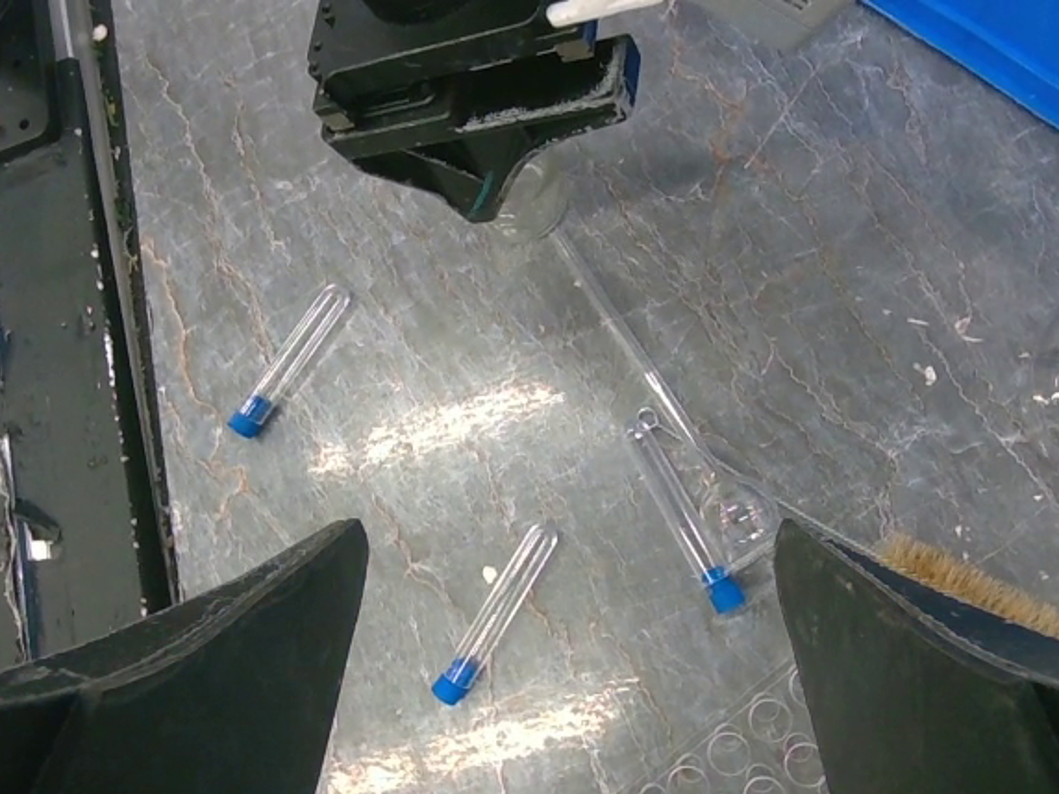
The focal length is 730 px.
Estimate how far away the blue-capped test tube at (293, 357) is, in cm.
34.9
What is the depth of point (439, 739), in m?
0.307
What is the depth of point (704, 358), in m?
0.316
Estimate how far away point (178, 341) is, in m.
0.363
